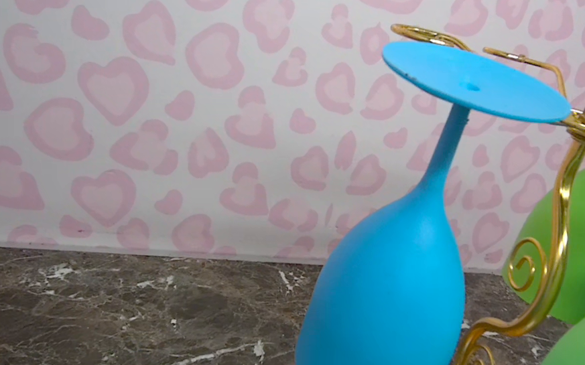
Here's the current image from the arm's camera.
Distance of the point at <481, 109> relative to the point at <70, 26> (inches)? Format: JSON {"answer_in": 19.2}
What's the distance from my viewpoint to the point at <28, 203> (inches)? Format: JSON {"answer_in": 22.5}
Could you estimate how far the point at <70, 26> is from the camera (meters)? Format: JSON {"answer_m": 0.505}
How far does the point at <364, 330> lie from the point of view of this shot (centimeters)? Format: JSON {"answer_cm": 20.0}
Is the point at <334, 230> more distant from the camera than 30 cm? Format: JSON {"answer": true}
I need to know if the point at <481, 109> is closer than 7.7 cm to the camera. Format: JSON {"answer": false}
